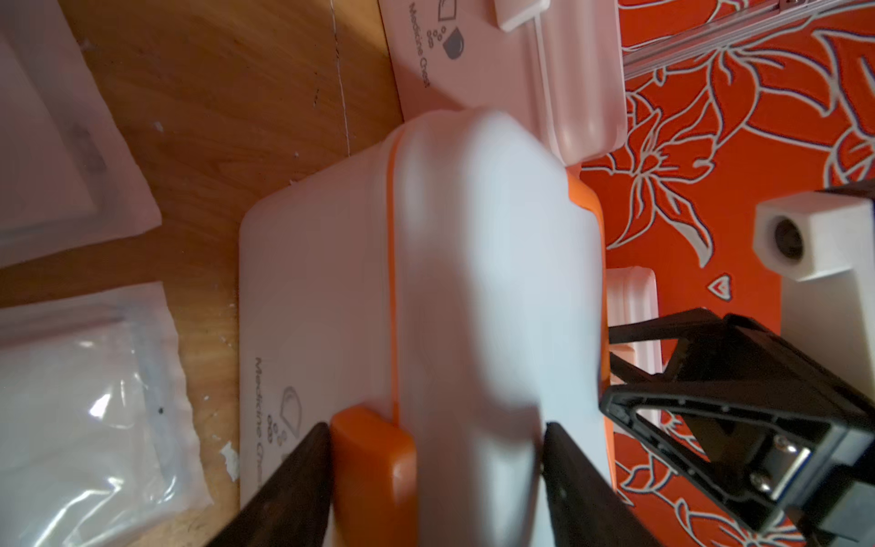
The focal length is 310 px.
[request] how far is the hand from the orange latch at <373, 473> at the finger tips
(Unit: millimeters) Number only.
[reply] 26
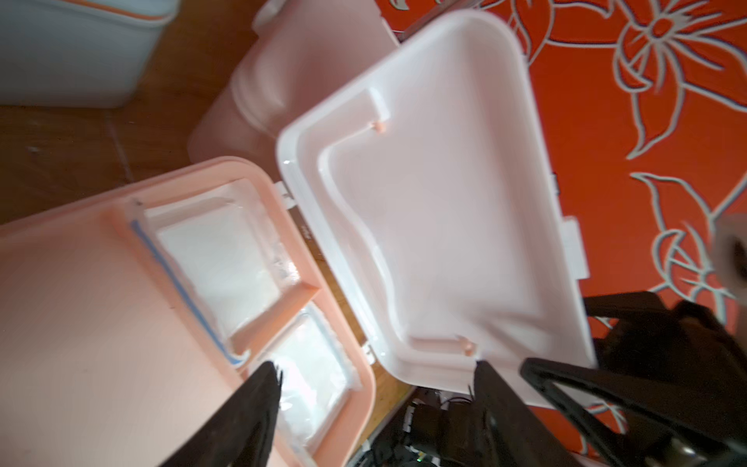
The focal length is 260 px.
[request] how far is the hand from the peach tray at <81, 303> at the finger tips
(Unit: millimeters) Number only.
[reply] 145
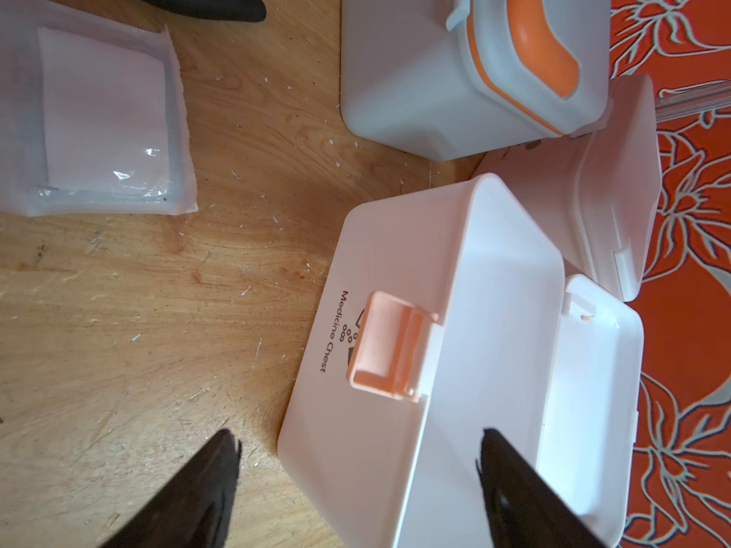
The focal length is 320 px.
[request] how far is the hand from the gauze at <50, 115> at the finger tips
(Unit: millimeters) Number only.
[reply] 203
